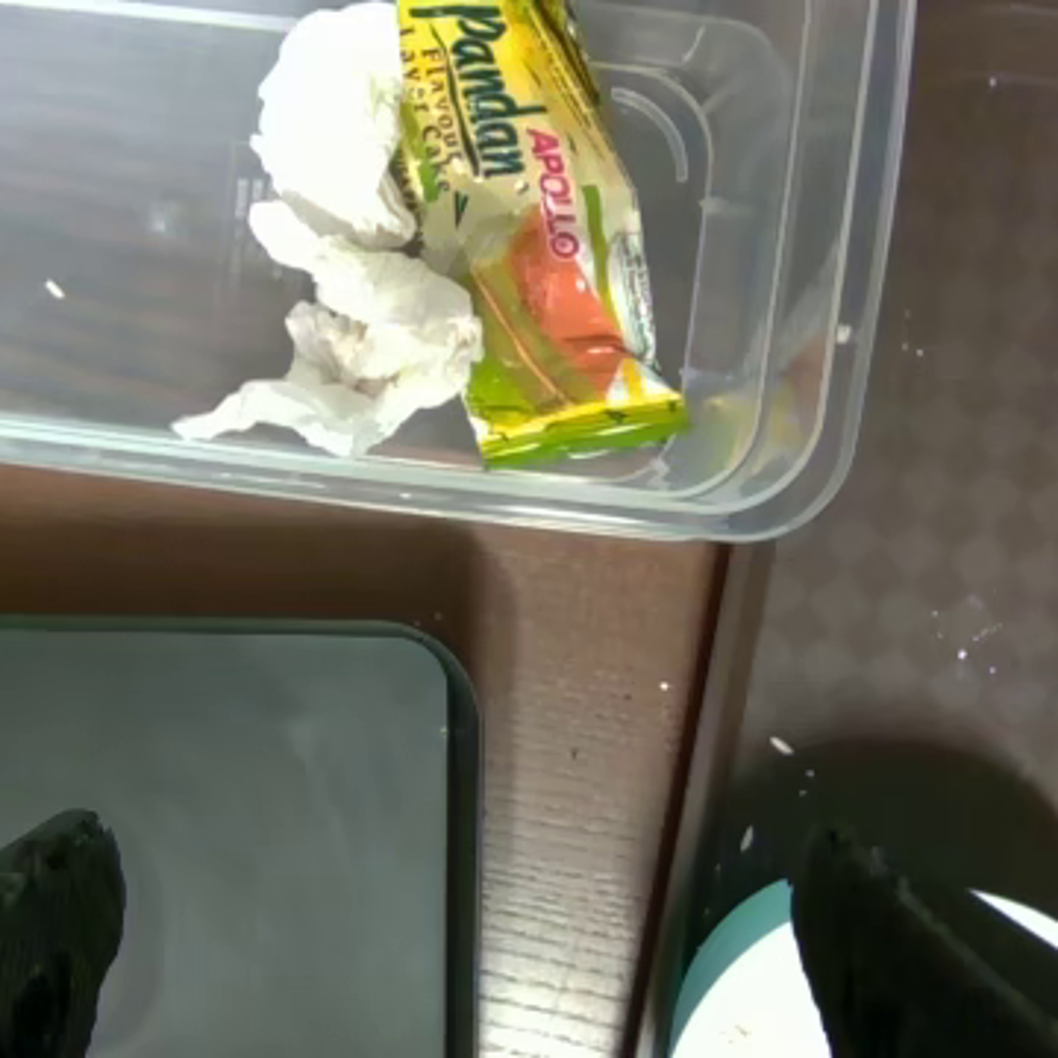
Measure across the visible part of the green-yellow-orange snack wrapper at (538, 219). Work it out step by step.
Physical size ≈ 5.4 cm
Edge pixels: (422, 248), (633, 196)
Apparent size = √((633 - 422)² + (248 - 196)²) = 217 px
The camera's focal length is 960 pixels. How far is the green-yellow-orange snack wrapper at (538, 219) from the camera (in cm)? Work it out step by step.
Distance from the camera = focal length · physical size / apparent size = 960 · 5.4 / 217 = 23.9 cm
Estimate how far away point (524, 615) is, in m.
0.267
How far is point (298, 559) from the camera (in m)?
0.270
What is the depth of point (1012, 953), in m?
0.067
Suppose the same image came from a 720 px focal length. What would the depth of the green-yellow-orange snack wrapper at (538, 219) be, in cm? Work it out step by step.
Distance from the camera = focal length · physical size / apparent size = 720 · 5.4 / 217 = 17.9 cm
